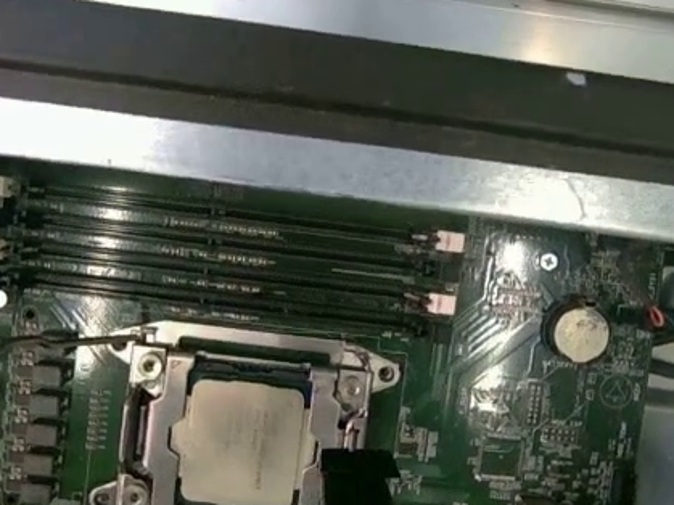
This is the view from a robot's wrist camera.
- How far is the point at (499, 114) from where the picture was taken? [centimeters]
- ~7.6 centimeters.
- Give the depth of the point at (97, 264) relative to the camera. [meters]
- ~0.221 meters.
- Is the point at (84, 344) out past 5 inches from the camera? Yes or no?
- Yes.
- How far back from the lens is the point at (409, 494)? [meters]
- ~0.237 meters.
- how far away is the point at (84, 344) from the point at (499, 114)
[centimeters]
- ~19.0 centimeters.
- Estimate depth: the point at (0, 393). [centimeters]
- ~22.2 centimeters.
